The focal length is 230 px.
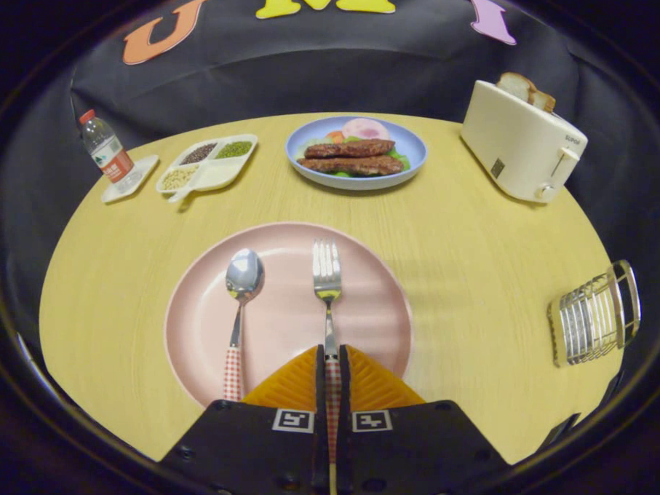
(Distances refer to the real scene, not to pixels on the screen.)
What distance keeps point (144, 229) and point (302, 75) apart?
20.92 inches

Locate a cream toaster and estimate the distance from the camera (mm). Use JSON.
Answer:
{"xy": [519, 140], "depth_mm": 198}

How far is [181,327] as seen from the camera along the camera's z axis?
15.5cm

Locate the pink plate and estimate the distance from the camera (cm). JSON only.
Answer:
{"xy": [284, 322], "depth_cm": 17.8}

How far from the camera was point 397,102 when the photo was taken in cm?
49.7

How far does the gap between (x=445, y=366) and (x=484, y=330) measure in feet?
0.177

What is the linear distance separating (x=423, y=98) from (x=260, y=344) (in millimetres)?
711

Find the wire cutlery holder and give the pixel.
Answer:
(594, 315)

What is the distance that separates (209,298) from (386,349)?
0.156m

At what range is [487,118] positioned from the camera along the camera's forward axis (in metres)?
0.254

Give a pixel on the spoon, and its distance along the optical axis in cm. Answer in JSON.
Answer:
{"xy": [241, 300], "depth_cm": 18.6}

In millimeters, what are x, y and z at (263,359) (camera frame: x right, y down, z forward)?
(-52, 98, 156)

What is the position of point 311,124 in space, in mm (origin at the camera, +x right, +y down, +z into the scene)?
(-33, -236, 340)

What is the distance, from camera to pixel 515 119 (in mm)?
187

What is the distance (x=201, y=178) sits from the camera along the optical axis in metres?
0.295

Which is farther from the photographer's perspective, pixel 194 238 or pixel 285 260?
pixel 194 238

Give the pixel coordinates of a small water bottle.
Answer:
(105, 151)

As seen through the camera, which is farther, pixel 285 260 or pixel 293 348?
pixel 285 260

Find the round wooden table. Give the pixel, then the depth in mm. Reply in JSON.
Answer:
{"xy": [465, 271], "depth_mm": 206}

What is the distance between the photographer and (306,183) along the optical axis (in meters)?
0.297

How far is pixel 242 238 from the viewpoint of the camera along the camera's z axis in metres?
0.205

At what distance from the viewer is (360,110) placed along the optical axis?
1.727 ft
